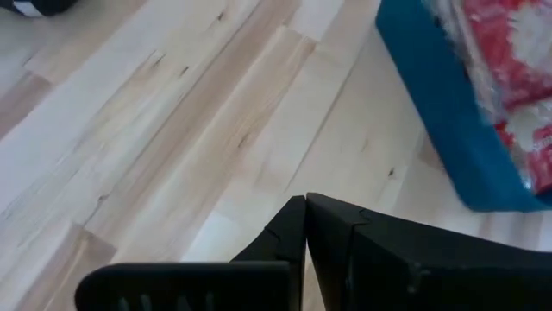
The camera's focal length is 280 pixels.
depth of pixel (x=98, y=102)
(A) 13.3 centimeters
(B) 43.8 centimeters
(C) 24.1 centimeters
C
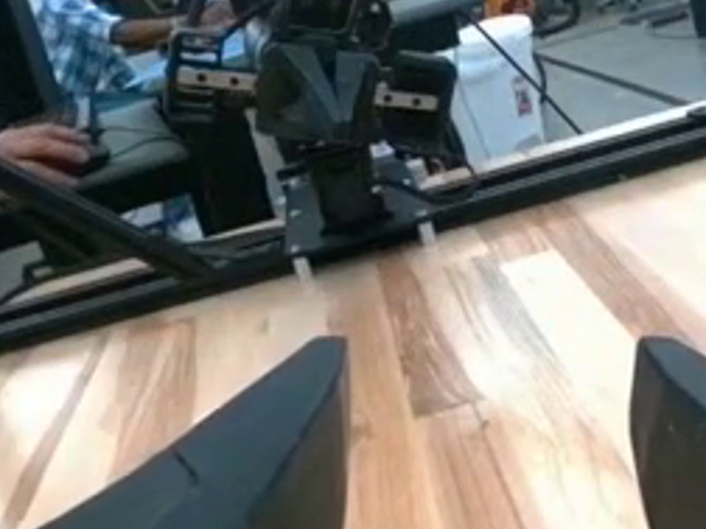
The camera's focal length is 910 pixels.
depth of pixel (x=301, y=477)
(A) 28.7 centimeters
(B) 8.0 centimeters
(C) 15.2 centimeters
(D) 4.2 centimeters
B
